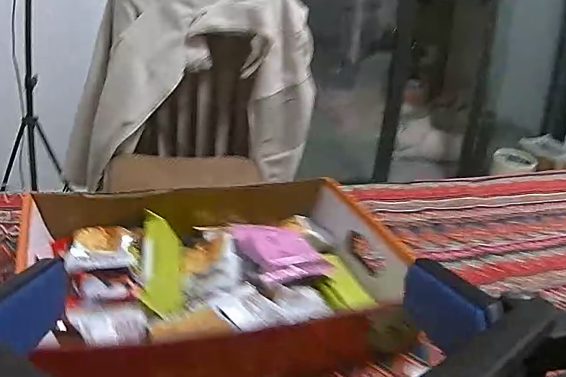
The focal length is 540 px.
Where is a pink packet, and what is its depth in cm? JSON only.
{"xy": [278, 249], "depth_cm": 48.9}
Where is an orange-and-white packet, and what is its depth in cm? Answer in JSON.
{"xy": [96, 245], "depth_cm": 47.8}
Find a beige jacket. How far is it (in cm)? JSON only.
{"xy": [148, 54], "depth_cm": 124.4}
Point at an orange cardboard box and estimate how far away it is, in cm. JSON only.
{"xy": [212, 355], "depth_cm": 34.8}
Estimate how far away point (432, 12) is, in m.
3.269
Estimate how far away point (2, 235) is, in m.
0.546
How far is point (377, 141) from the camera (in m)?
2.398
